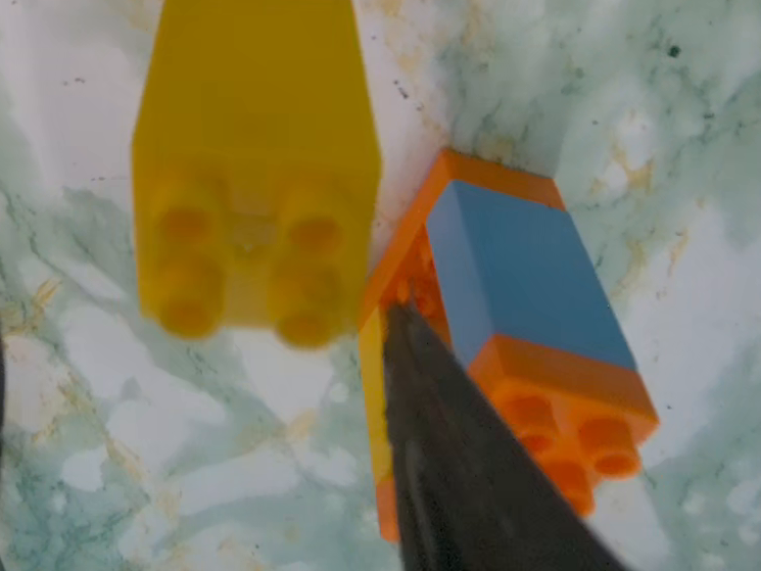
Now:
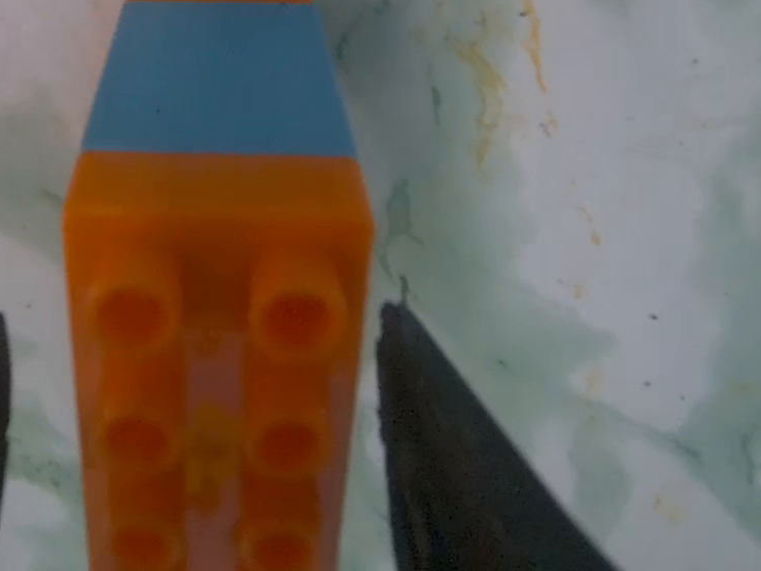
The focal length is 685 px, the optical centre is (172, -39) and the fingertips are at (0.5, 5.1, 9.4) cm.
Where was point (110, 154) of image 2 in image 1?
[508, 338]
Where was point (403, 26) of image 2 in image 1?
[600, 220]
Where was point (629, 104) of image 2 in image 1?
[717, 296]
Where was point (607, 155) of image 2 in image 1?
[688, 318]
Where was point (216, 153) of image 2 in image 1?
[558, 358]
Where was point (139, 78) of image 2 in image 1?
[492, 274]
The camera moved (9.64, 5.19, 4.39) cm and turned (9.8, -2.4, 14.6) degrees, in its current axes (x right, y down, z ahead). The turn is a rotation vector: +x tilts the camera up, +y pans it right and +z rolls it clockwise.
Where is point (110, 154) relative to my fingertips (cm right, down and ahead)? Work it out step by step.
Match in image 1: (508, 338)
Lens distortion: small
Without the rotation = (508, 338) rotated by (-9.8, 2.4, -14.6) degrees = (696, 399)
Shift in x = 696 - 110 = 586 px
Pixels from centre = 696 - 172 = 524 px
Depth = (focal length * move right - pixels from centre * move ahead) / shift = (685 * 9.64 - 524 * 4.39) / 586 = (6603.4 - 2300.36) / 586 = 4303.04 / 586 = 7.3 cm
Right of the camera ≈ -0.7 cm
Down from the camera ≈ 1.9 cm
Offset = (right, down, depth) - fingertips = (-0.7, 1.9, 7.3) - (0.5, 5.1, 9.4) = (-1.2, -3.2, -2.1) cm
Between the fingers? no
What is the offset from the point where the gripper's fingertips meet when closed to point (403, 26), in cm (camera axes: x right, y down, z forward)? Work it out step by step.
Match in image 1: (600, 220)
Lens distortion: small
Without the rotation = (600, 220) rotated by (-9.8, 2.4, -14.6) degrees = (747, 236)
Shift in x = 747 - 403 = 344 px
Pixels from centre = 747 - 172 = 575 px
Depth = (focal length * move right - pixels from centre * move ahead) / shift = (685 * 9.64 - 575 * 4.39) / 344 = (6603.4 - 2524.25) / 344 = 4079.15 / 344 = 11.9 cm
Right of the camera = (x - centre x) * depth / focal length = (403 - 172) * 11.9 / 685 = 4.0 cm
Down from the camera = (y - centre y) * depth / focal length = (26 - (-39)) * 11.9 / 685 = 1.1 cm
Offset = (right, down, depth) - fingertips = (4.0, 1.1, 11.9) - (0.5, 5.1, 9.4) = (3.5, -4.0, 2.5) cm
Between the fingers? no
